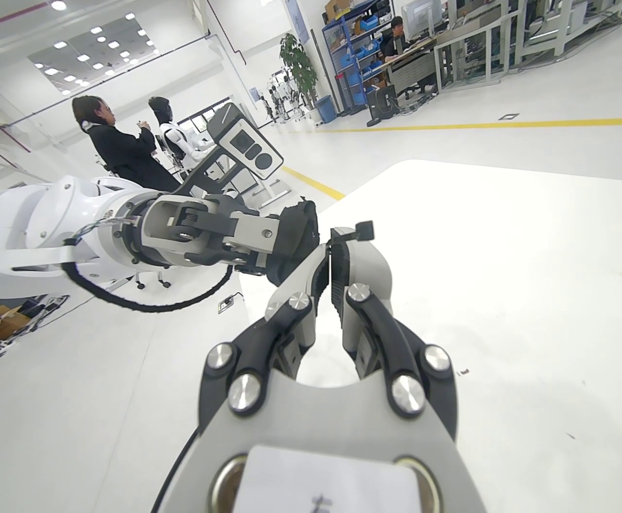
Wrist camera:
Operator: Out of pixel column 290, row 165 and the white table at column 486, row 232, which one is the farther away?
Robot: pixel column 290, row 165
Operator: Under 6.6 feet from the camera, pixel column 485, row 54? Reply YES or NO.
Robot: NO
Operator: Q: distance between pixel column 276, row 371 and the white table at column 486, row 232 in feet?
Robot: 1.3
Operator: If I drew a straight line from pixel column 349, row 38 to pixel column 485, row 54, how long would it be in feet?
Robot: 7.8
